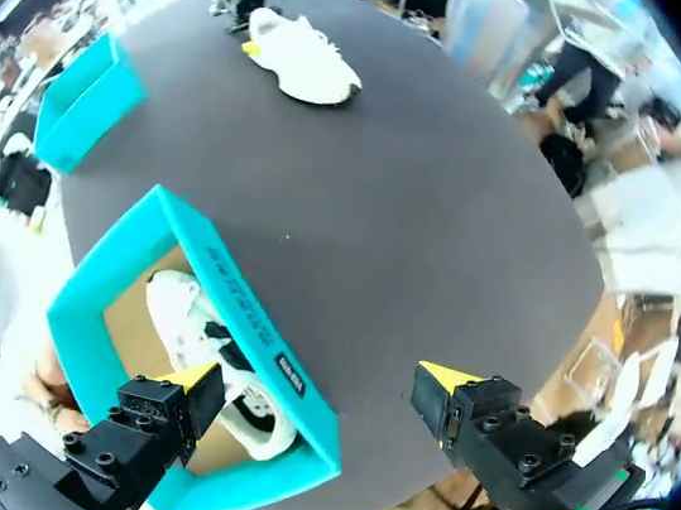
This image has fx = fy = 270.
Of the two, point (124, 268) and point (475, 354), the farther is point (475, 354).
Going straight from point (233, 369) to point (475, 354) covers thirty-five centimetres.
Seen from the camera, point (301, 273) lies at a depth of thirty-eight centimetres.
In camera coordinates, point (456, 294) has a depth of thirty-eight centimetres.
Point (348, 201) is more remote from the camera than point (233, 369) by fourteen centimetres.
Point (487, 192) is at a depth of forty-one centimetres.
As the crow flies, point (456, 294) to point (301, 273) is twenty-four centimetres.
